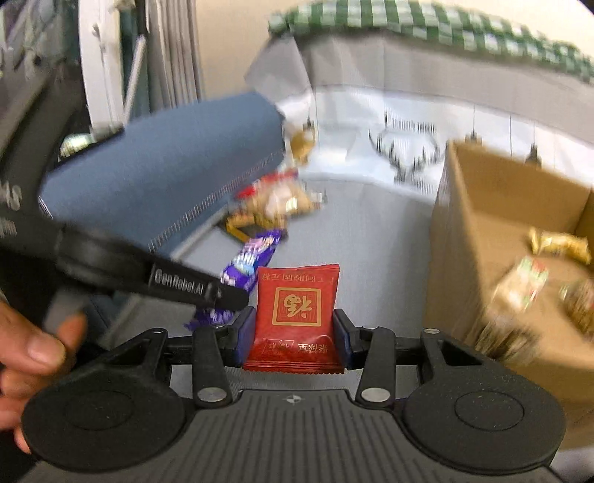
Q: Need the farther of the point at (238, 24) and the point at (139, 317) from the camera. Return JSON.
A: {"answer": "point at (238, 24)"}
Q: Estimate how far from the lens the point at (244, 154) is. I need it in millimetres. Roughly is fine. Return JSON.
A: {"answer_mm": 461}
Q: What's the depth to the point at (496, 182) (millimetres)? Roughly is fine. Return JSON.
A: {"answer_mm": 317}
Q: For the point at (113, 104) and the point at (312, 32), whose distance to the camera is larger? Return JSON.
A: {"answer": "point at (113, 104)"}
